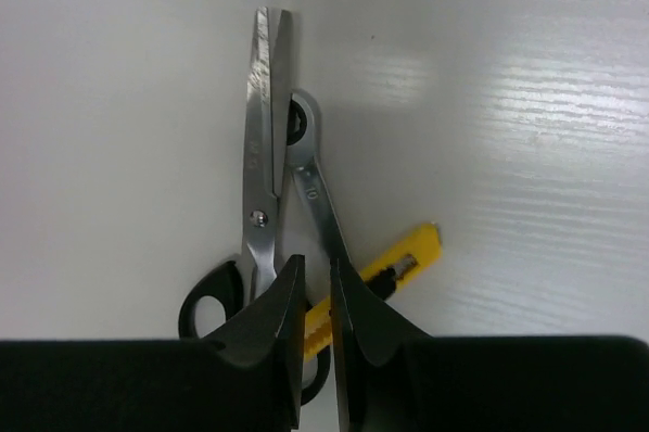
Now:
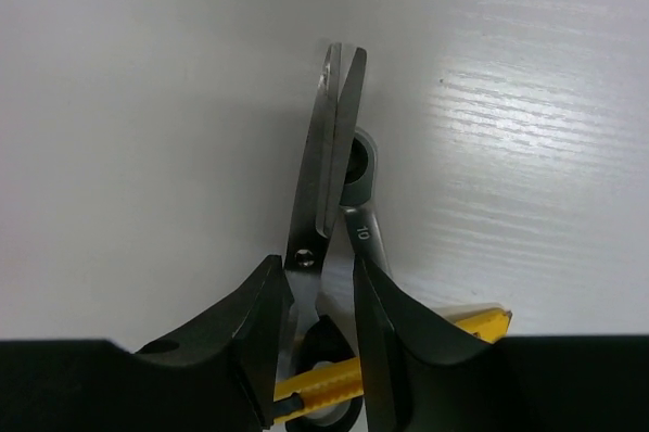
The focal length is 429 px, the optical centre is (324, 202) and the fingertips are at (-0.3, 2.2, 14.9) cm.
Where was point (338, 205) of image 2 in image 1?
[283, 166]
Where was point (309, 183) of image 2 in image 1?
[254, 151]
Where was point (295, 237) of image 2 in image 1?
[248, 202]
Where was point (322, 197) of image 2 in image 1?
[267, 161]
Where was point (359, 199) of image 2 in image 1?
[303, 161]
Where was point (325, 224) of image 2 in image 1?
[273, 185]
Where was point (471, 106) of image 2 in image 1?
[404, 60]
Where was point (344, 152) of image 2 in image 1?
[282, 115]
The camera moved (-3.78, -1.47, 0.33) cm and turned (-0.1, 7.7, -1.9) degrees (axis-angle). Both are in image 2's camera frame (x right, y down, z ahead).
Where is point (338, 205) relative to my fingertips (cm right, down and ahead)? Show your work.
Match in image 1: (283, 166)
Lens distortion: small
With the camera's turn undone = (283, 166) rotated by (0.1, -7.7, 1.9) degrees = (225, 162)
Parallax in x = 225 - 338 = -113 px
Pixels from centre = 225 - 324 = -99 px
Depth = (focal length × move right - pixels from centre × move ahead) / parallax = (429 × (-3.78) - (-99) × 0.33) / (-113) = (-1621.62 - (-32.67)) / (-113) = -1588.95 / (-113) = 14.1 cm
Right of the camera = (x - centre x) × depth / focal length = (338 - 324) × 14.1 / 429 = 0.5 cm
Down from the camera = (y - centre y) × depth / focal length = (205 - 202) × 14.1 / 429 = 0.1 cm
From the fingertips = (right, down, depth) - fingertips = (0.5, 0.1, 14.1) - (-0.3, 2.2, 14.9) = (0.8, -2.1, -0.8) cm
If I closed now, would that point be between the fingertips? no
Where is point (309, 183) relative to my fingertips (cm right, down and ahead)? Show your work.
Match in image 1: (254, 151)
Lens distortion: small
With the camera's turn undone = (254, 151) rotated by (0.1, -7.7, 1.9) degrees = (195, 145)
Parallax in x = 195 - 309 = -114 px
Pixels from centre = 195 - 324 = -129 px
Depth = (focal length × move right - pixels from centre × move ahead) / parallax = (429 × (-3.78) - (-129) × 0.33) / (-114) = (-1621.62 - (-42.57)) / (-114) = -1579.05 / (-114) = 13.9 cm
Right of the camera = (x - centre x) × depth / focal length = (309 - 324) × 13.9 / 429 = -0.5 cm
Down from the camera = (y - centre y) × depth / focal length = (183 - 202) × 13.9 / 429 = -0.6 cm
From the fingertips = (right, down, depth) - fingertips = (-0.5, -0.6, 13.9) - (-0.3, 2.2, 14.9) = (-0.2, -2.8, -1.0) cm
If I closed now, would that point be between the fingertips? no
